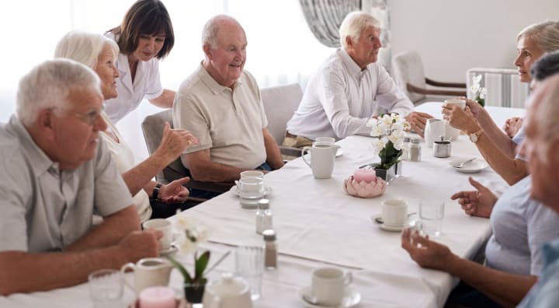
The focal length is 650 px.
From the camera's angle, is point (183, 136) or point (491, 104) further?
point (491, 104)

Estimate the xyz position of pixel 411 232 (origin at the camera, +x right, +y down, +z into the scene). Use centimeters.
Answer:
(36, 21, 175)

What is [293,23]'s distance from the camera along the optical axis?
17.3 ft

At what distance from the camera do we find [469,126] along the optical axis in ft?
8.27

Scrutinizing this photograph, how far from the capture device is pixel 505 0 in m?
5.79

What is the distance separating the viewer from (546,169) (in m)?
1.07

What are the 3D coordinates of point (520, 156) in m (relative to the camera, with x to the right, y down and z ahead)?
(0.86, 0.01, 2.29)

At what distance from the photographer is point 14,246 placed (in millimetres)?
1497

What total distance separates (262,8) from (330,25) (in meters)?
0.85

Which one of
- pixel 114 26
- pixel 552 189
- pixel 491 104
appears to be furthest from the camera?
pixel 491 104

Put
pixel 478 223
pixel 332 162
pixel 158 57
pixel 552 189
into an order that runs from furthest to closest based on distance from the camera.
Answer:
pixel 158 57 → pixel 332 162 → pixel 478 223 → pixel 552 189

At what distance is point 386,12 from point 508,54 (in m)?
1.18

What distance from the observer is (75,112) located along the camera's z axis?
1604 millimetres

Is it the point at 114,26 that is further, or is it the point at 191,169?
the point at 114,26

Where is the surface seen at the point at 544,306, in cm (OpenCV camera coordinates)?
(45, 26, 109)

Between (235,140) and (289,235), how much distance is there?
1.19 meters

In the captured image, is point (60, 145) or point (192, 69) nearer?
point (60, 145)

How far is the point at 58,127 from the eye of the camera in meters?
1.60

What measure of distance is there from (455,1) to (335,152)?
378 centimetres

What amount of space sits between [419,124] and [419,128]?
0.02 meters

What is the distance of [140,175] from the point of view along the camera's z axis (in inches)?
87.2

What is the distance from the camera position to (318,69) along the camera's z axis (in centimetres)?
376

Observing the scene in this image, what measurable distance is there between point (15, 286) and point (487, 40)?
209 inches
